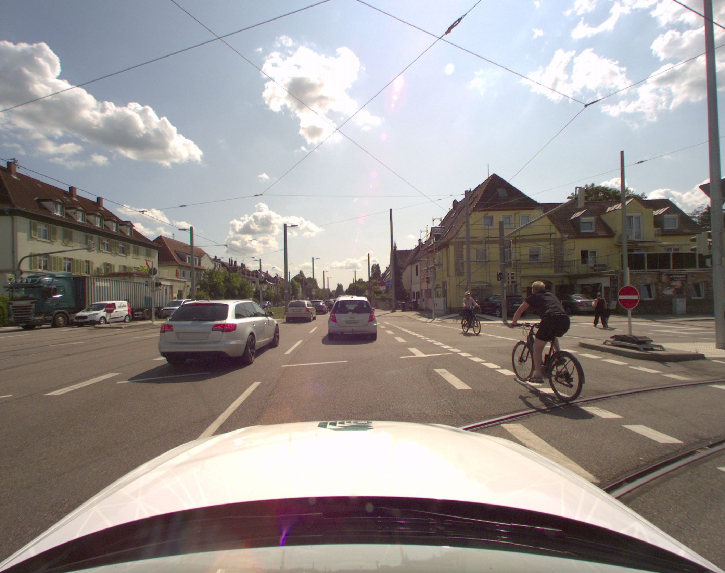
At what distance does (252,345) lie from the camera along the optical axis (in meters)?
7.58

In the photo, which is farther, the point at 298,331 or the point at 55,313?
the point at 55,313

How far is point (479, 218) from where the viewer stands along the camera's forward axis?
29.9m

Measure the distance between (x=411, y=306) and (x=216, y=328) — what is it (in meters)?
36.3

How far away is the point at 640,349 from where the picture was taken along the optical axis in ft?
26.9

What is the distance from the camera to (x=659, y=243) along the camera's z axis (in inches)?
1076

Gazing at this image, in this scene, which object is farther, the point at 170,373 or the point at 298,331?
the point at 298,331

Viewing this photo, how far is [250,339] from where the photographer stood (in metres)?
7.38

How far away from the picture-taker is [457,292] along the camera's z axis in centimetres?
2948

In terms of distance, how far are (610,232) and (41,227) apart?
52754 millimetres

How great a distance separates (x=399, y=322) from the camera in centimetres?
2101

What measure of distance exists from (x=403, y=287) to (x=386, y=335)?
38493mm

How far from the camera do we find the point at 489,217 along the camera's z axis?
2882cm

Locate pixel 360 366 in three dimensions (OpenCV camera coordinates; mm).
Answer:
(-51, 1685, 7056)

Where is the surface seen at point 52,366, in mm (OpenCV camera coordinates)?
(-7050, 1806, 7044)

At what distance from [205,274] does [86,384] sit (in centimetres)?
6348

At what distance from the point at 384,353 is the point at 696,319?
22294mm

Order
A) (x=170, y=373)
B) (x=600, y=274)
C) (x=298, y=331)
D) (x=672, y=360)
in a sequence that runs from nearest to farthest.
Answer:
(x=170, y=373)
(x=672, y=360)
(x=298, y=331)
(x=600, y=274)

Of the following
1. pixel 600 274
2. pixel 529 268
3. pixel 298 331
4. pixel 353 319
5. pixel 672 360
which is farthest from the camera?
pixel 529 268

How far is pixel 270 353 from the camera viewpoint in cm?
842

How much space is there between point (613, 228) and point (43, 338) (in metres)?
39.9

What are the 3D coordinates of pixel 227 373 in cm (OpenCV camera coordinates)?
(-263, 168, 625)

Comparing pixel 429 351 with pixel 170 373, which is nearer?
pixel 170 373
